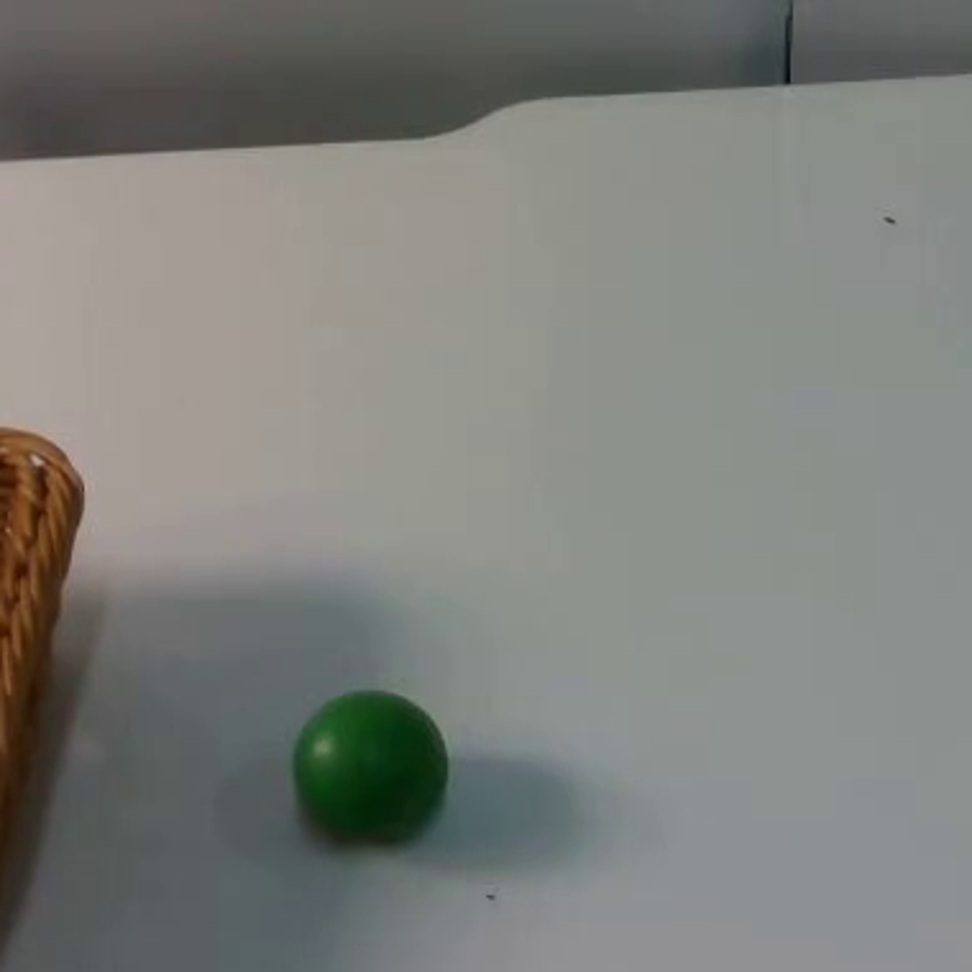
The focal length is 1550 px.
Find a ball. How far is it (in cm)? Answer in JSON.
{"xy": [372, 763], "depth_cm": 44.3}
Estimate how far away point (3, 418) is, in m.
0.596
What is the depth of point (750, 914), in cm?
45.1
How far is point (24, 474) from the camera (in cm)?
48.3
